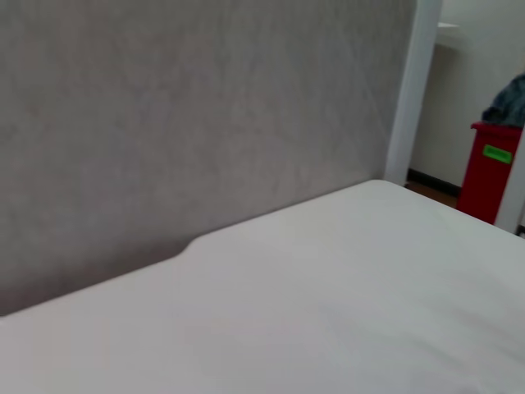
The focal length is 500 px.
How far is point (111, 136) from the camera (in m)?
0.532
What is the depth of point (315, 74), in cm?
71.6
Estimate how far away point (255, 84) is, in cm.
64.4
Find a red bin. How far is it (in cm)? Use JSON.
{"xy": [495, 148], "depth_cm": 205.7}
